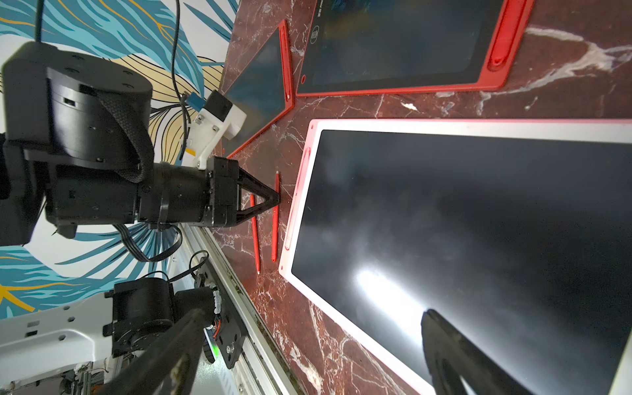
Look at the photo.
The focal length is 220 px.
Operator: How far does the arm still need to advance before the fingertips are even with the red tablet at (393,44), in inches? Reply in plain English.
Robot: In the gripper's forward direction, the gap from the tips to the red tablet at (393,44) measures 7.1 inches.
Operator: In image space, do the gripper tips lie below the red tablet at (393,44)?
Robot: Yes.
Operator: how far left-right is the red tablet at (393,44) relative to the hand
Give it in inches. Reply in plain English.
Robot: I need to move sideways to line up with the red tablet at (393,44), and the move is 3.0 inches to the right.
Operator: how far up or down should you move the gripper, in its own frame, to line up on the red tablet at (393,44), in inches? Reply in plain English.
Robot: Relative to where the jaws point in the wrist view, the red tablet at (393,44) is 4.4 inches up.
